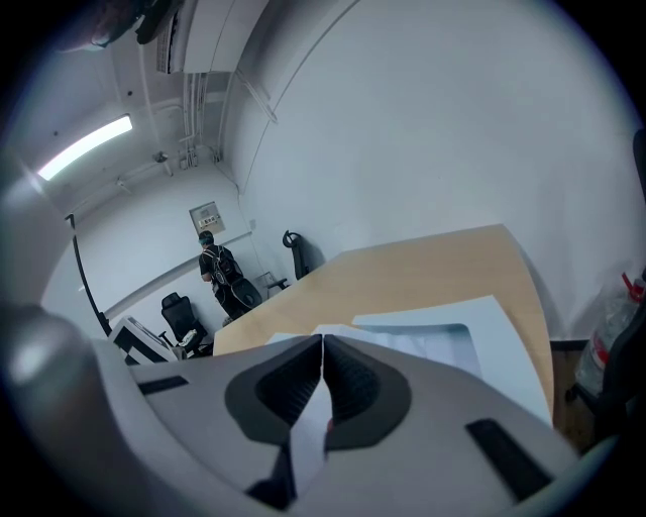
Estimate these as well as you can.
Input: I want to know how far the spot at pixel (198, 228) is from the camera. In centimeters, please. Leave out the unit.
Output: 220.1
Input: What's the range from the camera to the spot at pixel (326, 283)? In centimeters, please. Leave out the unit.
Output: 75.5
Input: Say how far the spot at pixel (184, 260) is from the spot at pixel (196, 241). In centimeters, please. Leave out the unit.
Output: 37.6
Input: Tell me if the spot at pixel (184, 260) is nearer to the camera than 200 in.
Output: yep
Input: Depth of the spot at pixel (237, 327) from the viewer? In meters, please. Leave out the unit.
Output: 0.658
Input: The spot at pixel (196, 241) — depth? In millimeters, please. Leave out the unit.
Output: 2180
